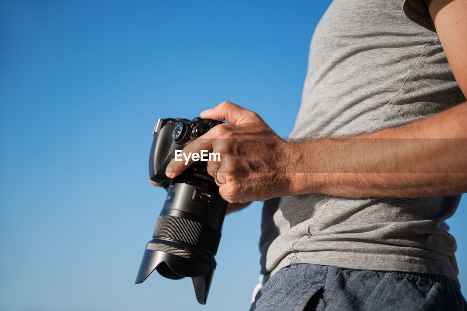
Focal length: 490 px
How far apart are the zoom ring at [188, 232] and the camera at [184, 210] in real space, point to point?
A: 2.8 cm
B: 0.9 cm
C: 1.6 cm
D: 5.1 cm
A: 2.8 cm
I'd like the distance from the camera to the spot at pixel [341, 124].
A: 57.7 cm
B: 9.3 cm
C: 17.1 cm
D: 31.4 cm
A: 57.7 cm
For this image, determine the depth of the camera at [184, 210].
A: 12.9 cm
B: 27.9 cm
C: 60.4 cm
C: 60.4 cm
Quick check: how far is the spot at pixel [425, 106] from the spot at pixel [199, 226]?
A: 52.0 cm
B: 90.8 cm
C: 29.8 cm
C: 29.8 cm
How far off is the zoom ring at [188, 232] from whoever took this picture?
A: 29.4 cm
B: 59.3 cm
B: 59.3 cm
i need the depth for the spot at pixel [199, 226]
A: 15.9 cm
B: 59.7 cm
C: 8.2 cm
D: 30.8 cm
B: 59.7 cm
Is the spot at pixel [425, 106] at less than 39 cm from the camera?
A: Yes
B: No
B: No
